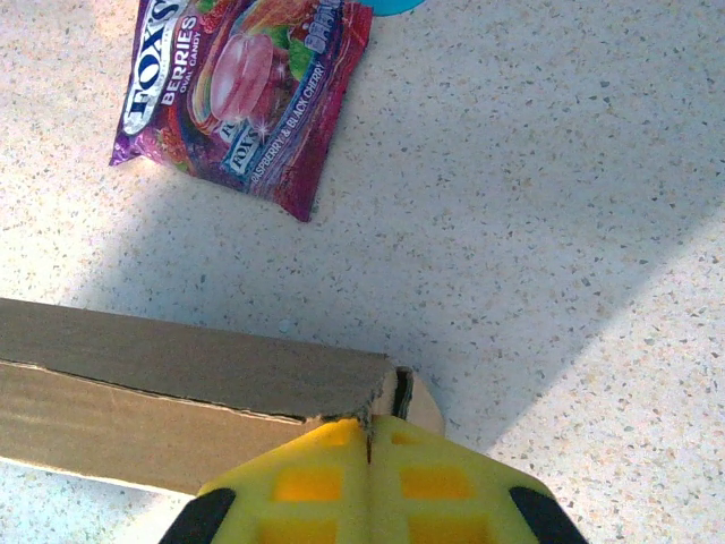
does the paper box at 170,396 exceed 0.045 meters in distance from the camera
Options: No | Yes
Yes
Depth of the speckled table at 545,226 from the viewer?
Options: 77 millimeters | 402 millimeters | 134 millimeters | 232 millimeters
232 millimeters
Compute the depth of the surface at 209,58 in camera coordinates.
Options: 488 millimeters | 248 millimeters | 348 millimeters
248 millimeters
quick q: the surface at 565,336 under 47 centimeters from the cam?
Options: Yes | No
Yes
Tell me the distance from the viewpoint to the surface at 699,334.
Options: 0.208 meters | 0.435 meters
0.208 meters
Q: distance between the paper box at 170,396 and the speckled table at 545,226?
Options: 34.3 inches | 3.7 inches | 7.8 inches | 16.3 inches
7.8 inches
